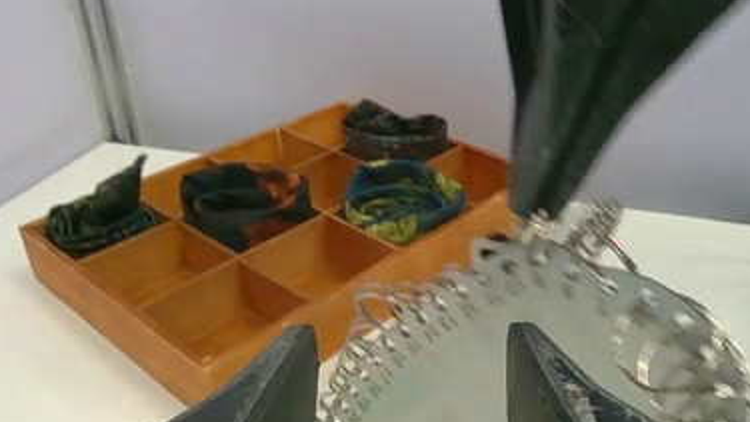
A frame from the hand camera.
### how much further does the gripper need to advance to be level with the wooden compartment tray at pixel x=191, y=309
229 millimeters ahead.

### The gripper must shift which way to line up with the wooden compartment tray at pixel x=191, y=309, left or right?
I'd say left.

